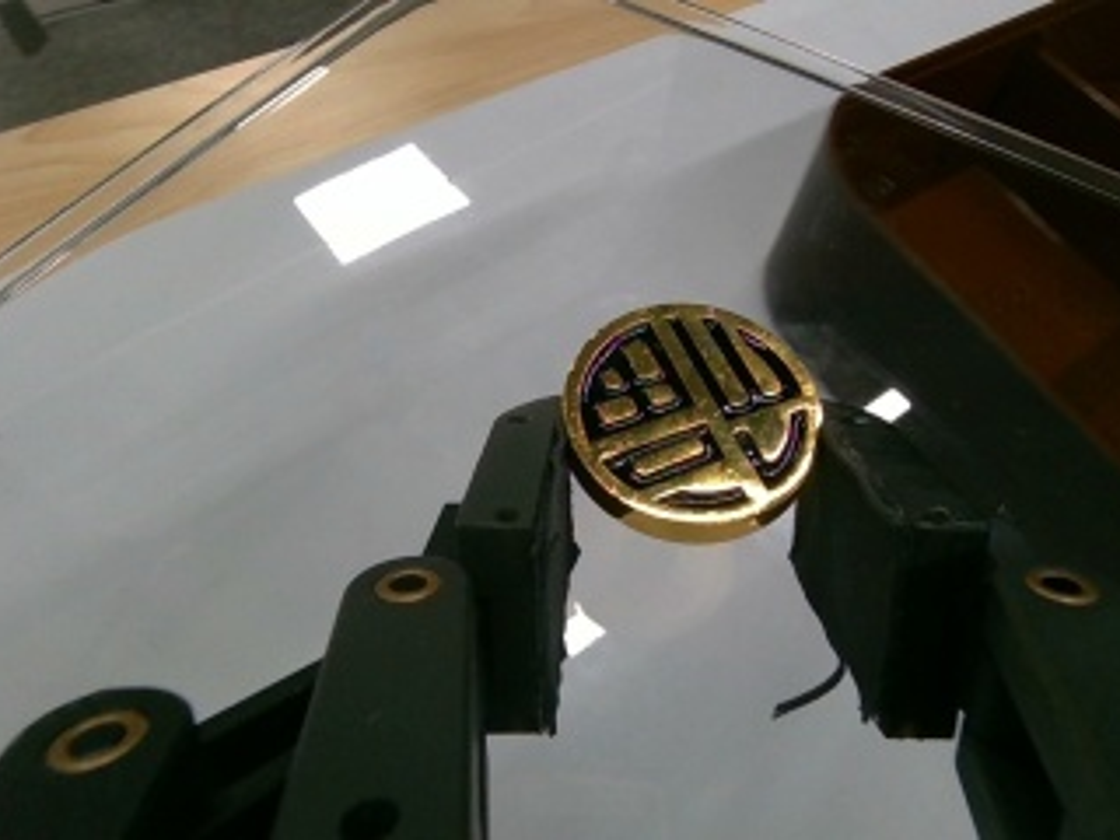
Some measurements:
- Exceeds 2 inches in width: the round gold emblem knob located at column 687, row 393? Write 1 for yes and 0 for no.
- 0
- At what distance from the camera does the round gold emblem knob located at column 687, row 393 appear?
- Approx. 3.8 inches.
